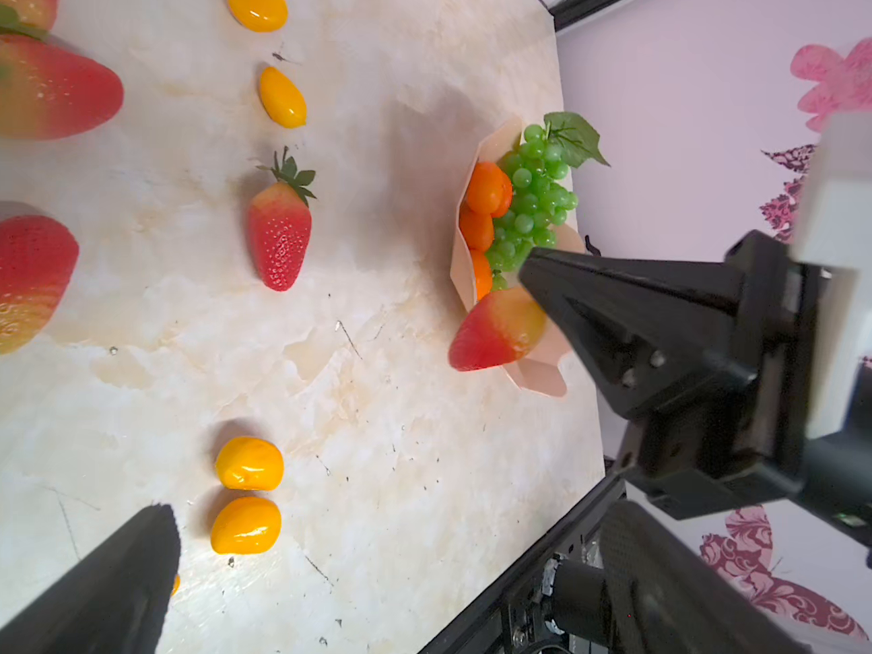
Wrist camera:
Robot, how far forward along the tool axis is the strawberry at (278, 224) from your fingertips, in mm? 181 millimeters along the approach axis.
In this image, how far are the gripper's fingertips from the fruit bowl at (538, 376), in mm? 377 millimeters away.
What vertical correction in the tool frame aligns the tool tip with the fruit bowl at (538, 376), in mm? Go 190 millimeters down.
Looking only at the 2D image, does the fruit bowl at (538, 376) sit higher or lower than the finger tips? The fruit bowl at (538, 376) is higher in the 2D image.
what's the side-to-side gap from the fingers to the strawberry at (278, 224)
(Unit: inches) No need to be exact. My estimate is 2 inches to the left.
